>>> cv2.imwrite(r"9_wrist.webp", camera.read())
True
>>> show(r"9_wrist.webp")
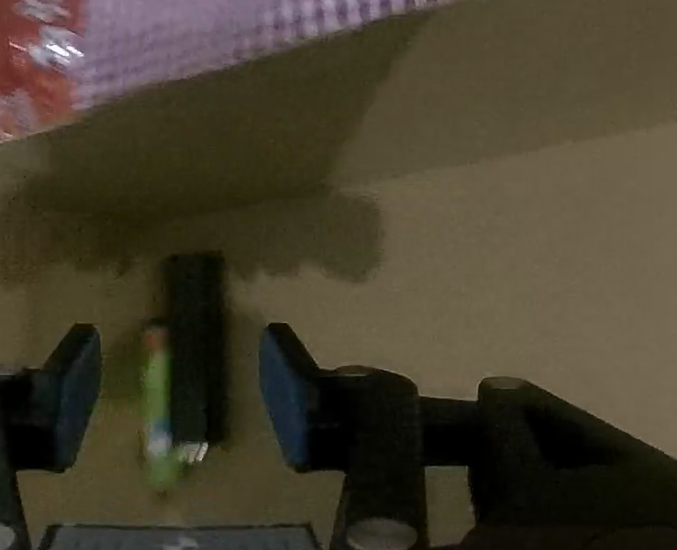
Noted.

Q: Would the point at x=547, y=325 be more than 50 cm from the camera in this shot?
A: No
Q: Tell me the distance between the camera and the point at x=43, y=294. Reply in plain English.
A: 24.7 cm.
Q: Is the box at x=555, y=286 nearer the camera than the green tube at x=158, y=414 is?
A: Yes
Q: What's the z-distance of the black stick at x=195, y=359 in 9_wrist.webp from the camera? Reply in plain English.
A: 27.2 cm or so.
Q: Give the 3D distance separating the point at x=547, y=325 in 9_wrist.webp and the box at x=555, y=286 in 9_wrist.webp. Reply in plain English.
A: The distance is about 1.4 cm.
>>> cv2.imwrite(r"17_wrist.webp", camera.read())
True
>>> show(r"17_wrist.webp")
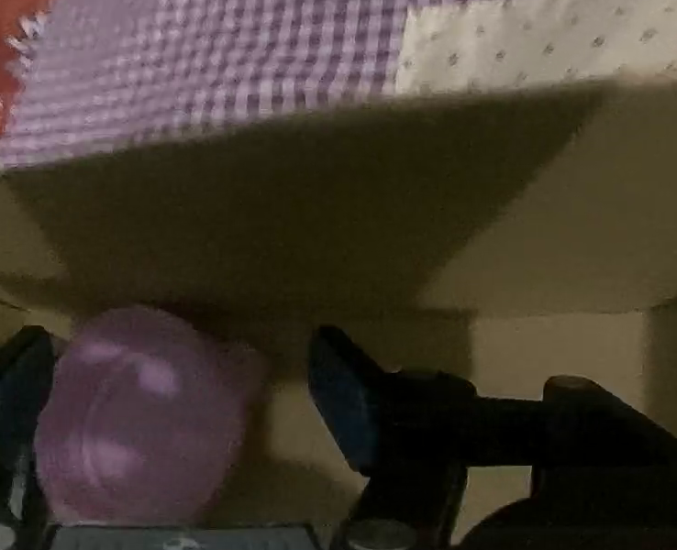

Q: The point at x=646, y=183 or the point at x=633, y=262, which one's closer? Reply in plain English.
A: It's the point at x=646, y=183.
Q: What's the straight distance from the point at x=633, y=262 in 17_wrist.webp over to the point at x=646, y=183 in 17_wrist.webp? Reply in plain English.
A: Just about 3.9 cm.
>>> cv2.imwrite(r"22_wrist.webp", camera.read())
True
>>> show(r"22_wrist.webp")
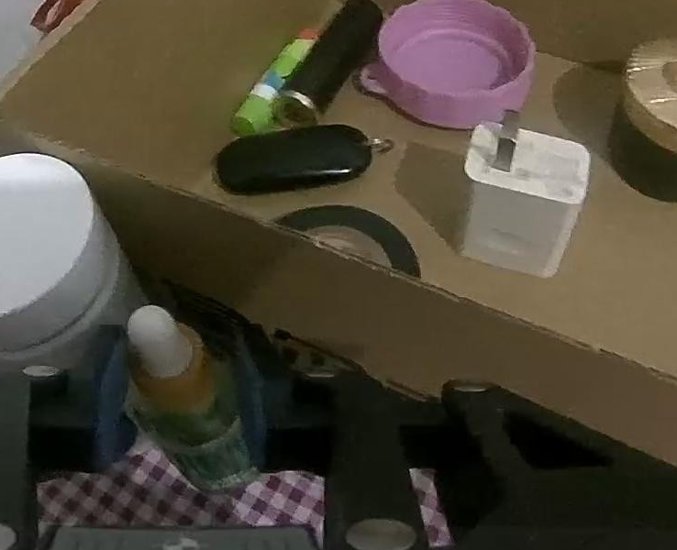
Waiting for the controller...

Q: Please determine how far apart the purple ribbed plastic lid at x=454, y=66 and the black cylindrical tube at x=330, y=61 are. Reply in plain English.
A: The distance is about 5.8 cm.
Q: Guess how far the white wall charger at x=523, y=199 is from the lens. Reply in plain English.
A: Close to 22.5 cm.
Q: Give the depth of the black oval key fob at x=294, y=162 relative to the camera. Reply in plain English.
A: The black oval key fob at x=294, y=162 sits about 27.5 cm away.
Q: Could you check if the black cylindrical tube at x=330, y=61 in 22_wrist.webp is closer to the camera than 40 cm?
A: Yes
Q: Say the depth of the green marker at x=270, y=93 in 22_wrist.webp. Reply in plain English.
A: The green marker at x=270, y=93 in 22_wrist.webp sits about 29.4 cm away.
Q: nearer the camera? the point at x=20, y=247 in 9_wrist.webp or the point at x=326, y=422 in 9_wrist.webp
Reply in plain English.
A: It looks like the point at x=326, y=422 in 9_wrist.webp is nearer.
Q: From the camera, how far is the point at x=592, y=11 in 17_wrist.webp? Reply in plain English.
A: Looks like 19.5 cm.
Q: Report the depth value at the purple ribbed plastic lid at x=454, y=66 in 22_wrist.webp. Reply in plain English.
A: I'd estimate 30.4 cm.
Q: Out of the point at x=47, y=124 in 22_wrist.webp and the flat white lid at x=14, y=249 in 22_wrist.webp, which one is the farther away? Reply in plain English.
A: It's the point at x=47, y=124 in 22_wrist.webp.
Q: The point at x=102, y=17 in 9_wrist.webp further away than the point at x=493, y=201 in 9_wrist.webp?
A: Yes
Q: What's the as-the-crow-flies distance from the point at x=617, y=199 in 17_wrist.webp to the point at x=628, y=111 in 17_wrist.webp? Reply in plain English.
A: I get 2.8 cm.
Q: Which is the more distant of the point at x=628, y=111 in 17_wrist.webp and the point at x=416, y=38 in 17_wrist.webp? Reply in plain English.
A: That would be the point at x=416, y=38 in 17_wrist.webp.
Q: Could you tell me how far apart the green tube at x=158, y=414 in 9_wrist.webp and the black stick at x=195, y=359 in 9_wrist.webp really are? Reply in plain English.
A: Roughly 2.8 cm in a straight line.
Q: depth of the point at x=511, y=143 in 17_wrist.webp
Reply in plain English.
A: The point at x=511, y=143 in 17_wrist.webp sits about 9.3 cm away.
